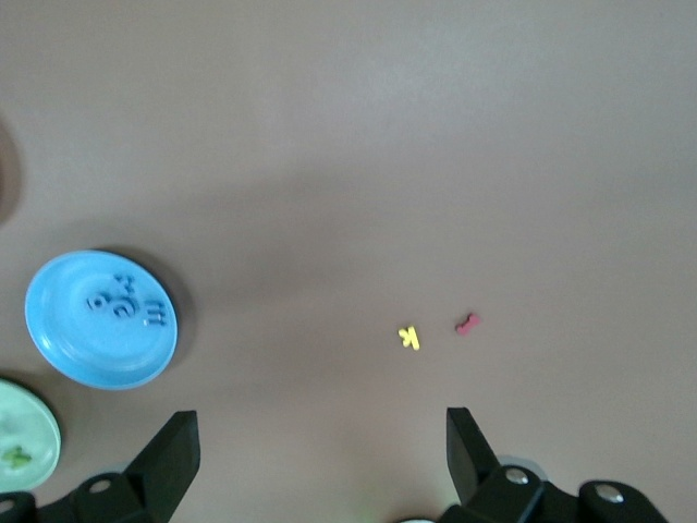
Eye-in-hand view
Question: What's the camera-distance offset of point (676, 495) beyond point (126, 170), in cm? Reply in plain English.
Answer: Behind point (126, 170), at a greater camera distance, sits point (676, 495), by 16.3 centimeters.

Question: What is the Euclidean distance between point (676, 495) and point (668, 348), in cm? Reply in plain English.
Answer: The distance of point (676, 495) from point (668, 348) is about 27.8 centimeters.

Question: Please report the distance between the lens and point (668, 348). Use cm. Reply in plain English.
Answer: Point (668, 348) sits 60.1 centimeters from the camera.

Question: I'd like to know the distance between point (183, 167) and point (628, 154). Use cm. Reply in plain English.
Answer: As the crow flies, point (183, 167) to point (628, 154) is 55.2 centimeters.

